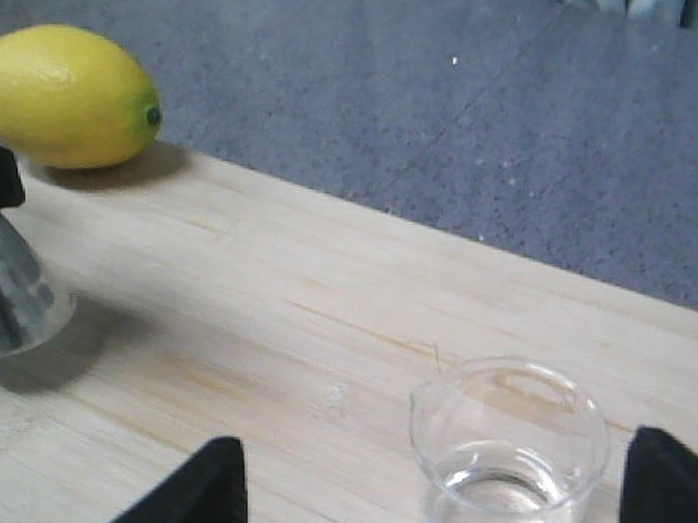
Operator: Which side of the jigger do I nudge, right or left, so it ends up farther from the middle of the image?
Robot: right
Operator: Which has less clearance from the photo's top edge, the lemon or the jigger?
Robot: the lemon
